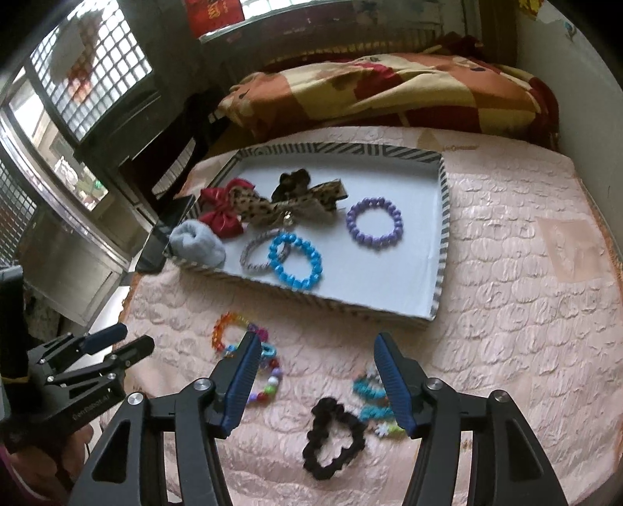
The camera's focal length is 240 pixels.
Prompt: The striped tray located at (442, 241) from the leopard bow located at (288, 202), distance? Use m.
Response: ~0.179 metres

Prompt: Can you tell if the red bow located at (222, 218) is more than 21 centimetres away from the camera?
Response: yes

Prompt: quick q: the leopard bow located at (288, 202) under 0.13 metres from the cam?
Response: no

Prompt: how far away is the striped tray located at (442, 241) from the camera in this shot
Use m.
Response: ~0.201 metres

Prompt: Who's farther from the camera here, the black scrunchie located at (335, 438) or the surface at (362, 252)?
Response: the surface at (362, 252)

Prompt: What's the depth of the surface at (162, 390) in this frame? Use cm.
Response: ~21.8 centimetres

